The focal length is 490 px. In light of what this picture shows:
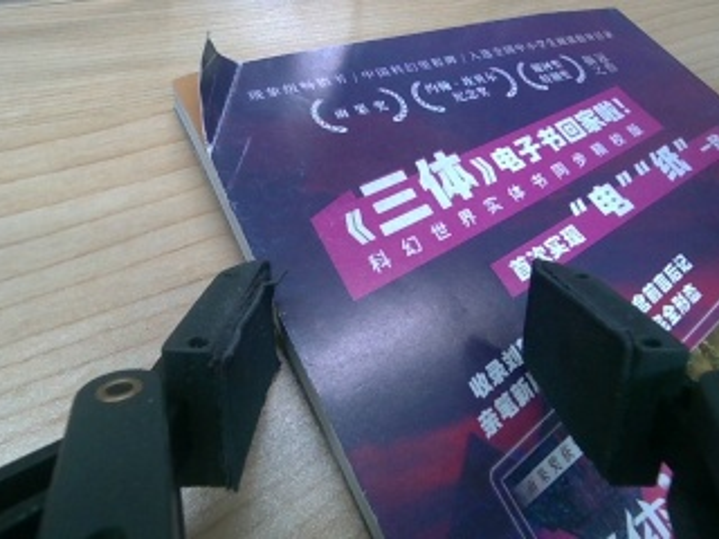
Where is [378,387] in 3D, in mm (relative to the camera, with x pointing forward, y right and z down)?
(100, 4, 24)

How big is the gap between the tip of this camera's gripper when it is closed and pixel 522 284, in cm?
3.4

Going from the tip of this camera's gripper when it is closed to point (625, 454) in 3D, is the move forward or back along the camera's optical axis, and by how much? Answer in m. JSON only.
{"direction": "back", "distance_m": 0.044}

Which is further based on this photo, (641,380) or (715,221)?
(715,221)

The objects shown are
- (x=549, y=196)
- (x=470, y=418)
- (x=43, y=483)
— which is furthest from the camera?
(x=549, y=196)

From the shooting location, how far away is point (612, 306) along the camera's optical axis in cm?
7.5

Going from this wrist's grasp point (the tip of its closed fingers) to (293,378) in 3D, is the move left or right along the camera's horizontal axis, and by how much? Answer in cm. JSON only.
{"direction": "left", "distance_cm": 2.2}

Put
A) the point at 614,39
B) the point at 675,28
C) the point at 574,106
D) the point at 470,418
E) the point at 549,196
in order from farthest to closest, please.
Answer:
1. the point at 675,28
2. the point at 614,39
3. the point at 574,106
4. the point at 549,196
5. the point at 470,418

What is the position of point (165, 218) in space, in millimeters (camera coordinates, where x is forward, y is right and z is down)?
(123, -49, -13)

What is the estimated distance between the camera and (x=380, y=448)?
0.308 feet

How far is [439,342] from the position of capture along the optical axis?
0.354ft

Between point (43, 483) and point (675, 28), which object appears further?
point (675, 28)

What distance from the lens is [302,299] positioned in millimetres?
106

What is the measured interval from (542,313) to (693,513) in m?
0.036

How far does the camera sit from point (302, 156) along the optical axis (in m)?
0.127

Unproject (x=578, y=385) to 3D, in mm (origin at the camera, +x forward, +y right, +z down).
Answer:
(77, 35, 18)

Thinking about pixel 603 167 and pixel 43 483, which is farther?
pixel 603 167

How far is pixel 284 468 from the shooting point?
97mm

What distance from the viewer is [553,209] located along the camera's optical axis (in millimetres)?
136

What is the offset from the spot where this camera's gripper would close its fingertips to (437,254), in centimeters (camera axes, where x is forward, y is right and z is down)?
(0.6, 1.1, -1.1)

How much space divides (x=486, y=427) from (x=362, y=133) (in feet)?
0.272

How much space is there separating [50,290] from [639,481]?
0.119 metres

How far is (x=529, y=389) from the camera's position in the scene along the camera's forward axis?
10.6 centimetres

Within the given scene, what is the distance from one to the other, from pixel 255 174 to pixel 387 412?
65 millimetres

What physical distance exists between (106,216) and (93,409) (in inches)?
2.93

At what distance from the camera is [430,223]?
12.5 cm
